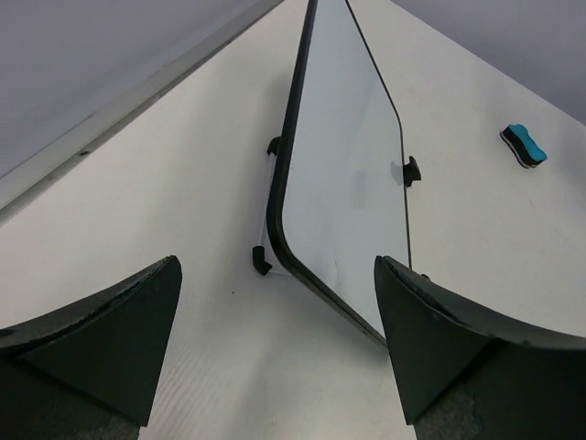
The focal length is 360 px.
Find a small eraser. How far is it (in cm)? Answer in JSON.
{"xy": [515, 137], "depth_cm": 54.3}
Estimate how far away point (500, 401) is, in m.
0.062
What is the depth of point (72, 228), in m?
0.274
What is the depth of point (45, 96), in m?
0.290
